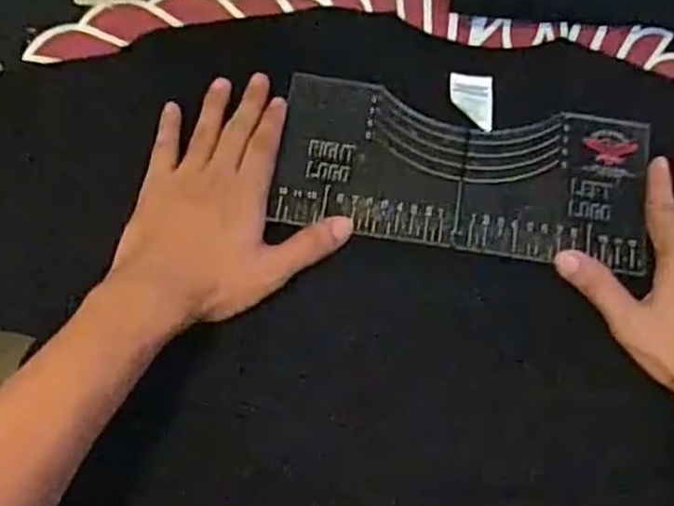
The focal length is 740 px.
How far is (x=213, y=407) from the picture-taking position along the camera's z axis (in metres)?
0.47

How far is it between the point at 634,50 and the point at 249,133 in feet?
1.01

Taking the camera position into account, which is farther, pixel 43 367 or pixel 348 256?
pixel 348 256

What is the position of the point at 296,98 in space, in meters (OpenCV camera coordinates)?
(-0.028, -0.111, 0.534)

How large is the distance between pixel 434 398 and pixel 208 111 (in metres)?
0.25

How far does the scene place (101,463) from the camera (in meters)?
0.45

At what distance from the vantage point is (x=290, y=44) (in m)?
0.56

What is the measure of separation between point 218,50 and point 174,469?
0.977 ft

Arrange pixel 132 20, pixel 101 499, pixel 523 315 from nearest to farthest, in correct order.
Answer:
pixel 101 499, pixel 523 315, pixel 132 20

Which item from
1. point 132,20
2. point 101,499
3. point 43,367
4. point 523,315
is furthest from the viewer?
point 132,20

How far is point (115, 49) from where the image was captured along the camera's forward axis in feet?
1.84

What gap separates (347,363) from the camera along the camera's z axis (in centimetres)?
49.3

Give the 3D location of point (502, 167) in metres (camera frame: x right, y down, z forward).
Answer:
(0.117, -0.061, 0.516)

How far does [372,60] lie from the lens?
0.56 metres

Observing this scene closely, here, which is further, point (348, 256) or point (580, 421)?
point (348, 256)

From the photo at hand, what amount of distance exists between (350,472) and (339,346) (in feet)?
0.27

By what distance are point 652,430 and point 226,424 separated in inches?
10.28

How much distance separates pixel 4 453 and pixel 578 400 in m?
0.33

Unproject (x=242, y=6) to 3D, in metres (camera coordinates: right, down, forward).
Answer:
(-0.072, -0.190, 0.579)

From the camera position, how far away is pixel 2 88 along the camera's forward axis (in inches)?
21.56

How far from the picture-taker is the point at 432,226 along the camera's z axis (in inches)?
19.83

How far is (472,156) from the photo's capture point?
0.52 meters

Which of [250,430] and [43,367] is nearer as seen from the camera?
[43,367]
